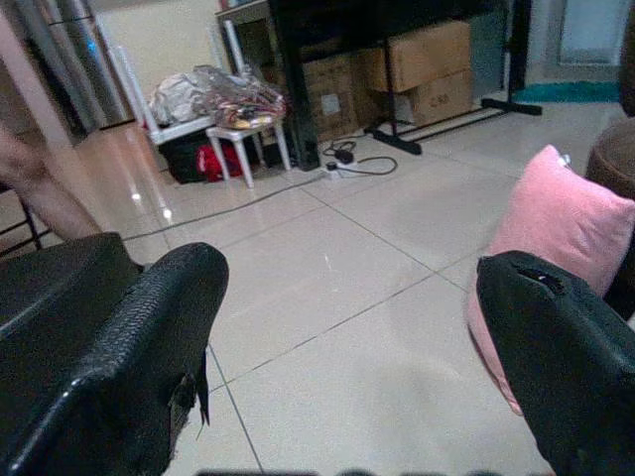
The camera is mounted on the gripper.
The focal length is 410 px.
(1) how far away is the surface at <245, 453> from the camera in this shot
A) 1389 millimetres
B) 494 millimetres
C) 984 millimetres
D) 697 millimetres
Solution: D
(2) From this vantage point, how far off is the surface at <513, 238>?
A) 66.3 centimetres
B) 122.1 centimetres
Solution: A
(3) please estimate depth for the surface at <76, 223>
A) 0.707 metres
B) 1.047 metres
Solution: B
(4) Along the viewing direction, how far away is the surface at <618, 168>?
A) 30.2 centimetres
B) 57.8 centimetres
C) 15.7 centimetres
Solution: B
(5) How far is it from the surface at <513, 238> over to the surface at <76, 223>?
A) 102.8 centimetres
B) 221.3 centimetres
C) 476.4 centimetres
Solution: A
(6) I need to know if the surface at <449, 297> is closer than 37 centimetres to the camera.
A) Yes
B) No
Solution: B
